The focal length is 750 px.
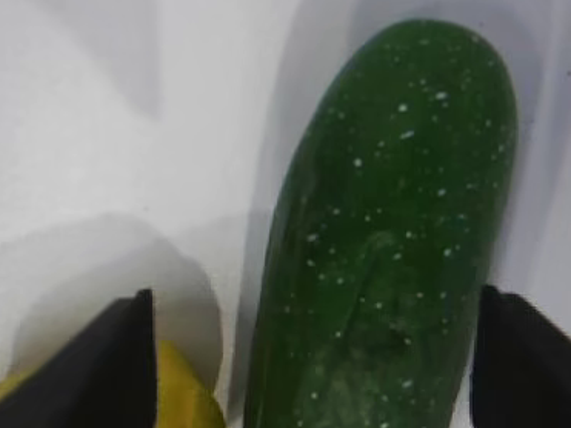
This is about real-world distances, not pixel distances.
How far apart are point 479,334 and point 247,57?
0.09 metres

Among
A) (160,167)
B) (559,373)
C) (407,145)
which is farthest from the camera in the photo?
(160,167)

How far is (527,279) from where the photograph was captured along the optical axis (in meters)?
0.19

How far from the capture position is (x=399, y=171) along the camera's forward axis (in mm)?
133

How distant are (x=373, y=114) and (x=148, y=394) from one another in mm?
61

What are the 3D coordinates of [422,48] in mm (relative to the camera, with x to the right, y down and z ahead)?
(25, -31, 138)

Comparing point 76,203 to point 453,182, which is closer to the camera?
point 453,182

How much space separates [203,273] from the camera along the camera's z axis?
0.19 m

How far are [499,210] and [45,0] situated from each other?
0.11m

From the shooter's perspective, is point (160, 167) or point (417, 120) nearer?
point (417, 120)

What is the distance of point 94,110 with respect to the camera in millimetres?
179

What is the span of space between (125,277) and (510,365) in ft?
0.37

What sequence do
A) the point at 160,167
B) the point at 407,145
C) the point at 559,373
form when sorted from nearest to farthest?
the point at 559,373 < the point at 407,145 < the point at 160,167

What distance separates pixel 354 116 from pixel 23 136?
0.285ft

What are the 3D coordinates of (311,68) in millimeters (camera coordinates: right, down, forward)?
(6, -34, 173)

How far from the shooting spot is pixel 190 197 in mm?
184

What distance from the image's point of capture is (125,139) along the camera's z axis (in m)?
0.18

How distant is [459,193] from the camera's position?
0.445 ft

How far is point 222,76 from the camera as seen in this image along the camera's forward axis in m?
0.17

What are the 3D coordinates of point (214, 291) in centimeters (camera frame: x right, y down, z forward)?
(-1.8, 1.9, 19.1)

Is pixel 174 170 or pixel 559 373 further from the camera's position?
pixel 174 170

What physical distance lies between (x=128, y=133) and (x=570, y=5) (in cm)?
10.6

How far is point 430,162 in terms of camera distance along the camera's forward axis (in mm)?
133
